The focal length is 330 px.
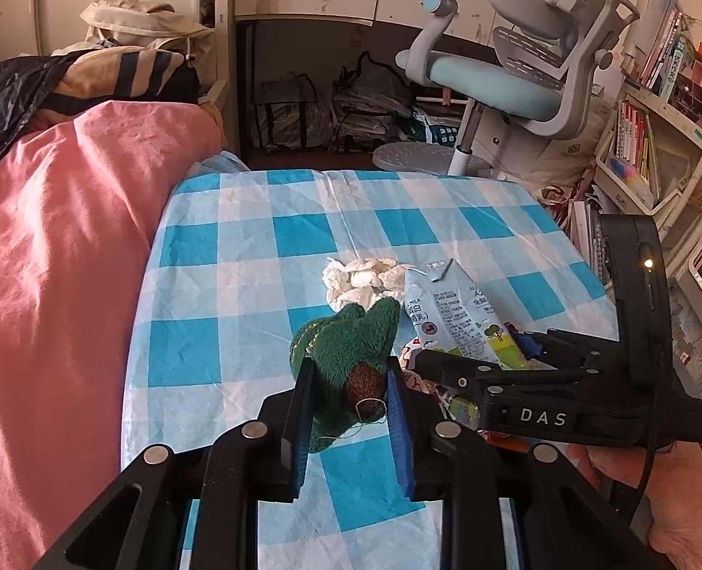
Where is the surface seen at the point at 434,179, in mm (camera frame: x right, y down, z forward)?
(110, -140, 410)

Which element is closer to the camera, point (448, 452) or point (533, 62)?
point (448, 452)

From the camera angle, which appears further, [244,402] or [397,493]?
[244,402]

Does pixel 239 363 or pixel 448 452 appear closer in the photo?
pixel 448 452

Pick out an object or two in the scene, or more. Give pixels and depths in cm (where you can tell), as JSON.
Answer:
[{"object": "carton", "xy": [454, 311], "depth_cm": 22.2}, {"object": "chair", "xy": [508, 77], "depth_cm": 50.6}, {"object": "pink bed cover", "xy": [29, 284]}]

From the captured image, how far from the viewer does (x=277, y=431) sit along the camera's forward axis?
3.24 inches

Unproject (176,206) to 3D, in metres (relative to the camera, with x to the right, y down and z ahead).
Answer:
(-0.187, -0.084, 0.310)

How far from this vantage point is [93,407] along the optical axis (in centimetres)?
16.6

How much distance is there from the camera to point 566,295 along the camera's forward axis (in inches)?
12.06

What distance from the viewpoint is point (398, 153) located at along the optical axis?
96.7cm

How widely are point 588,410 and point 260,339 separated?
210 mm

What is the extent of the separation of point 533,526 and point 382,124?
1.405 meters

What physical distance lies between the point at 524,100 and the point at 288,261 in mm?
573

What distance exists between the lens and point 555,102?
0.497 metres

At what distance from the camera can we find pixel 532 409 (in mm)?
118

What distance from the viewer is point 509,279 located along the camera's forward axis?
31.1cm

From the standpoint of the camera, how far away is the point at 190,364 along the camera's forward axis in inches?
8.20

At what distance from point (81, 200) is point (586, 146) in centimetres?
110.6
